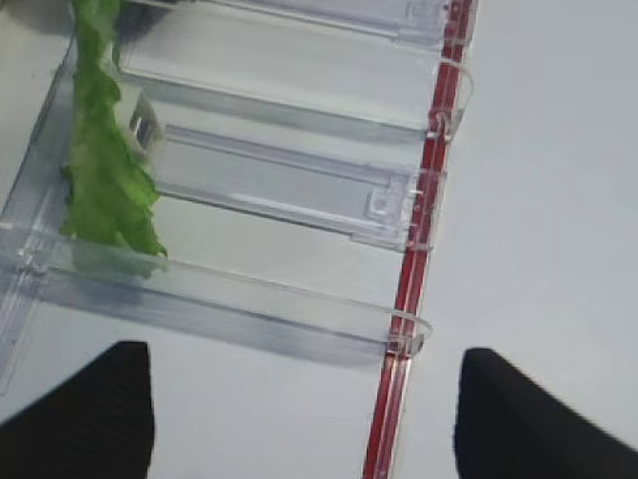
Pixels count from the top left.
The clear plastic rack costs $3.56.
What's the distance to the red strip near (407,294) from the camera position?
284 millimeters
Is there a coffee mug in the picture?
No, there is no coffee mug in the picture.
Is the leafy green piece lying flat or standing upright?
The leafy green piece is lying flat.
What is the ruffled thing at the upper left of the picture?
It is a strip of green leaf that looks like lettuce.
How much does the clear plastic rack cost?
The clear plastic rack costs $3.56.
